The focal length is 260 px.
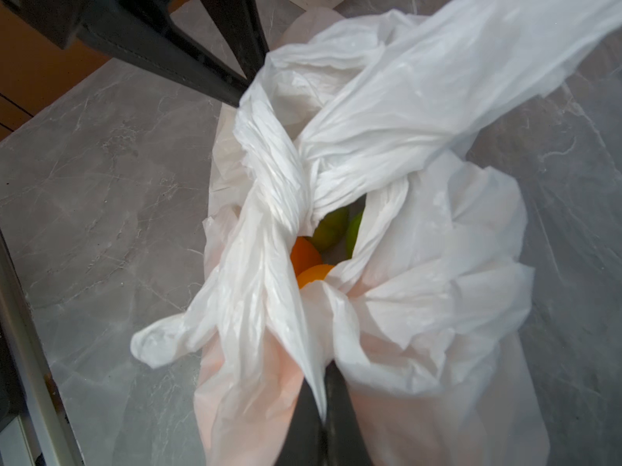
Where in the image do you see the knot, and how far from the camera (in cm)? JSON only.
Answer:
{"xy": [295, 173], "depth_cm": 9.0}

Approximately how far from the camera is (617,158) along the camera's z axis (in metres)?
0.210

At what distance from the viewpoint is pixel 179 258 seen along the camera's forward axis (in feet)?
0.873

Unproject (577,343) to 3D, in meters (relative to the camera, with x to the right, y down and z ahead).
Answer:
(0.186, 0.072, 0.174)

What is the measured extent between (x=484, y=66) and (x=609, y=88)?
0.309 meters

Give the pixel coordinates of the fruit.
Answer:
(303, 254)

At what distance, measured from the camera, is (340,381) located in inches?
3.18

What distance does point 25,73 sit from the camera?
0.410m

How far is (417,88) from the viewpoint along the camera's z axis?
0.073 meters

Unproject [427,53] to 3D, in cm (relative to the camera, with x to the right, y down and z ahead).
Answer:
(3.2, -4.6, 6.9)

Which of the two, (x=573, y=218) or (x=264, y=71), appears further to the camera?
(x=573, y=218)

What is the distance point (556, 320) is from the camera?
181mm

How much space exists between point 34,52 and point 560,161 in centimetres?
68.2

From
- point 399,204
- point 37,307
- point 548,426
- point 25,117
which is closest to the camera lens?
point 399,204

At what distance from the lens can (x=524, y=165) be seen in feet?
0.740

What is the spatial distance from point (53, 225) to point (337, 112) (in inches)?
15.21

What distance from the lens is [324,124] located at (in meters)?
0.085

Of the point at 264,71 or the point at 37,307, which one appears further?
the point at 37,307

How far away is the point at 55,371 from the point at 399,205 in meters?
0.330
